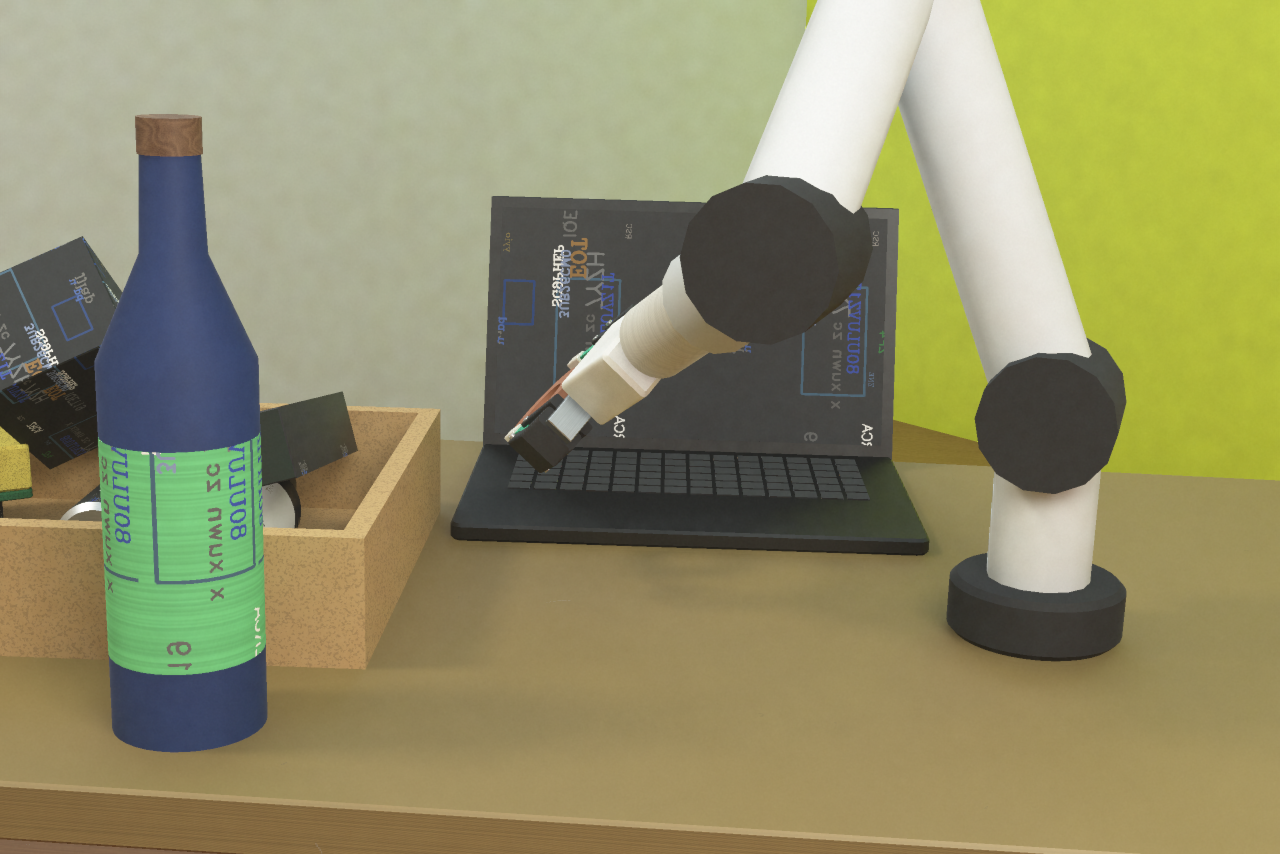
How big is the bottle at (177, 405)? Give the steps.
Actual size ≈ 30.3 cm
Edges: (169, 114), (187, 751)
Size in the image = sqrt((187 - 169)^2 + (751 - 114)^2) = 637 px
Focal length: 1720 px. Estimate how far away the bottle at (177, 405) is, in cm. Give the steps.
Depth = focal length * actual size / size in the image = 1720 * 30.3 / 637 = 81.8 cm
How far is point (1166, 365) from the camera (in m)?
4.05
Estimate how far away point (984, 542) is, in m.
1.20
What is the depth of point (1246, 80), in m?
3.79
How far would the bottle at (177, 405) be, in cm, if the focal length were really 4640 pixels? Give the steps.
Depth = focal length * actual size / size in the image = 4640 * 30.3 / 637 = 220.7 cm
